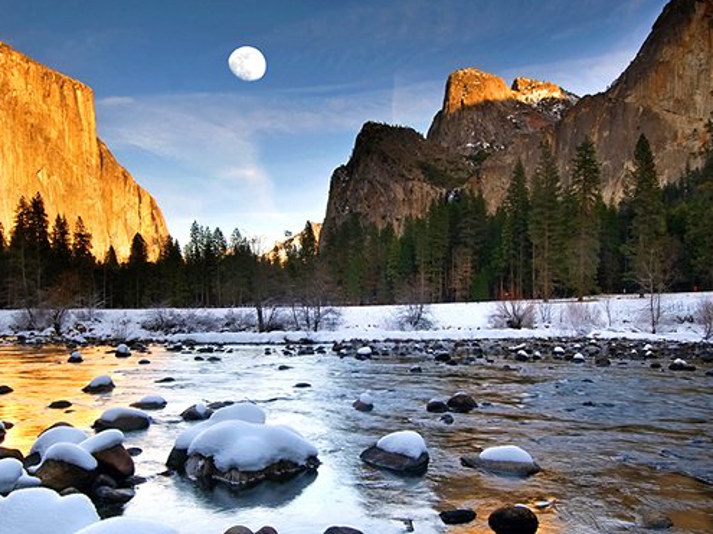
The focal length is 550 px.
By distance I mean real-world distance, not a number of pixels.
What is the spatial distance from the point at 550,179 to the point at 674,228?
1459 cm

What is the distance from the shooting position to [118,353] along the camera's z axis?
21115mm

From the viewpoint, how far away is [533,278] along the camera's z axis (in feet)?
190

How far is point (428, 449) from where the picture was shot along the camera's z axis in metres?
7.68

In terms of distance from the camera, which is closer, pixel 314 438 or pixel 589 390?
pixel 314 438

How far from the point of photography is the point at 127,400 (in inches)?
441

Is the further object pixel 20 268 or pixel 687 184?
pixel 687 184

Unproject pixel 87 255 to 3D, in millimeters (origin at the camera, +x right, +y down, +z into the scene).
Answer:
(-32983, -1414, 64273)

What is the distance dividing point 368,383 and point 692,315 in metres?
24.2

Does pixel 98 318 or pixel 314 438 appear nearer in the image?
pixel 314 438

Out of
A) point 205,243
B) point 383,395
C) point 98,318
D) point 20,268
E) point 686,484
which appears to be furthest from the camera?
point 205,243

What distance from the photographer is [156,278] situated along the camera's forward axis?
64470mm

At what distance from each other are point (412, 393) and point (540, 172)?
52.0 meters

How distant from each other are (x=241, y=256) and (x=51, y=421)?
2196 inches

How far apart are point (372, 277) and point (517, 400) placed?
220 ft

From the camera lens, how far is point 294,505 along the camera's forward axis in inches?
216

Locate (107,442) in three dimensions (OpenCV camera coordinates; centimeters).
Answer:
(-293, 207, 607)

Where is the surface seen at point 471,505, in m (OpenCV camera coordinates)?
(1.15, 2.41, 5.54)

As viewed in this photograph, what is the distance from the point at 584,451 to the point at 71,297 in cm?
3673

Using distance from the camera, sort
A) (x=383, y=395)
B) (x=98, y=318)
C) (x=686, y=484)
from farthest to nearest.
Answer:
(x=98, y=318), (x=383, y=395), (x=686, y=484)

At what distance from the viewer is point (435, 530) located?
4.90 meters

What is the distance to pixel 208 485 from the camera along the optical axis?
19.6 feet

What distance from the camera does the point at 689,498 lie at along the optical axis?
5.96 m
